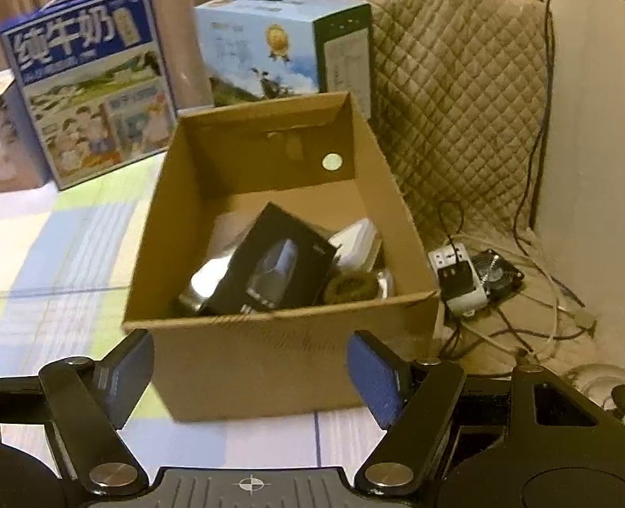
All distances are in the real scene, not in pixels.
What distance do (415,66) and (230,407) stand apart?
2.130 ft

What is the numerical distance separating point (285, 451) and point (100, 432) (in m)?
0.314

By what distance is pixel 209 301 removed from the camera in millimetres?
356

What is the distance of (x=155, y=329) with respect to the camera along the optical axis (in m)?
0.290

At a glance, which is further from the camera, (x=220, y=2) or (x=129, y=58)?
(x=220, y=2)

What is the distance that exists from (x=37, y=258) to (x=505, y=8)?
867 millimetres

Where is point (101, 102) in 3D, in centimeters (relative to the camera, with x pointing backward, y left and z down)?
(-61.5, 30.6, -22.1)

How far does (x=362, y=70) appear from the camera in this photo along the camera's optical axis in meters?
0.648

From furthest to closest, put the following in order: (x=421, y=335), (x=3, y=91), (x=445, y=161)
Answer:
(x=445, y=161) > (x=3, y=91) > (x=421, y=335)

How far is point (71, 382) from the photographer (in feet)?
0.262

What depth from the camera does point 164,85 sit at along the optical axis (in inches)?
25.71

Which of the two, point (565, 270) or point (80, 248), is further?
point (565, 270)

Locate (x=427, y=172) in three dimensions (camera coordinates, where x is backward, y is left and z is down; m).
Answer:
(-0.881, -0.223, -0.154)

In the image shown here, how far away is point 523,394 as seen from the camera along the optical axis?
0.263 feet

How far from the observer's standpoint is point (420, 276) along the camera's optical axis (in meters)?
0.332

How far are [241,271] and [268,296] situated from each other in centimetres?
3.0

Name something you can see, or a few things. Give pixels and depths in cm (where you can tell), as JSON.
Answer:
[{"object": "silvery pouch", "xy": [205, 282]}, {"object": "white case", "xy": [356, 241], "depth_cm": 44.6}, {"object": "black product box", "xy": [274, 264], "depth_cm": 39.6}, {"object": "open cardboard box", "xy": [290, 358], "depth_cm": 32.0}, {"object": "quilted chair", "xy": [459, 93], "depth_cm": 80.3}]

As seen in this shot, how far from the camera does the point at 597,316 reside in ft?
2.550
